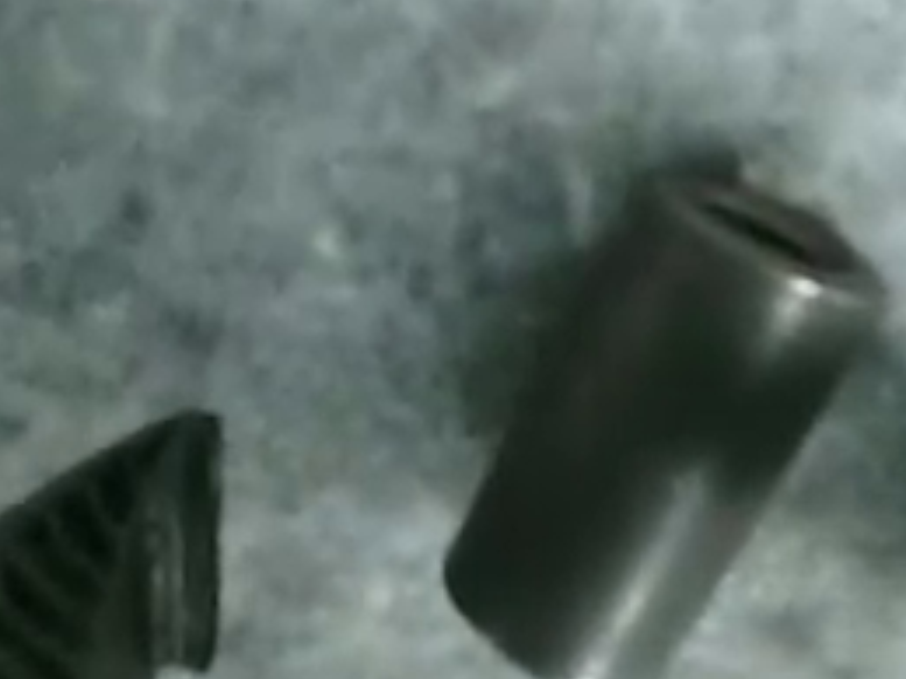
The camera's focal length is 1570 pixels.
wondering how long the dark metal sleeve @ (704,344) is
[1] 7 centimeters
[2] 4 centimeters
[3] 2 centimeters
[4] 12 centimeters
[2]
